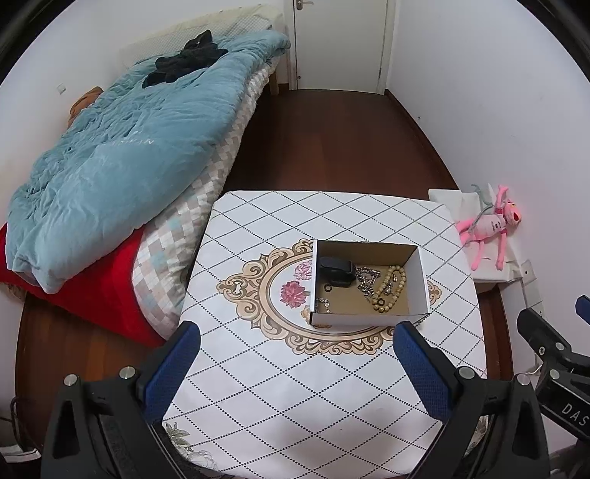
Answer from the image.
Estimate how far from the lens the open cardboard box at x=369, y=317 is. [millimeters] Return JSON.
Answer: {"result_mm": 309}
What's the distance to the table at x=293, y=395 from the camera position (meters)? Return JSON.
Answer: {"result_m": 0.297}
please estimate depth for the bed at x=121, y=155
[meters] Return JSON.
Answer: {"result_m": 0.384}
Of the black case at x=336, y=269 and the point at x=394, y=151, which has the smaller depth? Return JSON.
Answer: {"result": "black case at x=336, y=269"}
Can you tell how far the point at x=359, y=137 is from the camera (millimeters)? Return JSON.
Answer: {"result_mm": 1439}
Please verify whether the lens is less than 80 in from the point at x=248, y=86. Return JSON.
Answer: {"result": true}
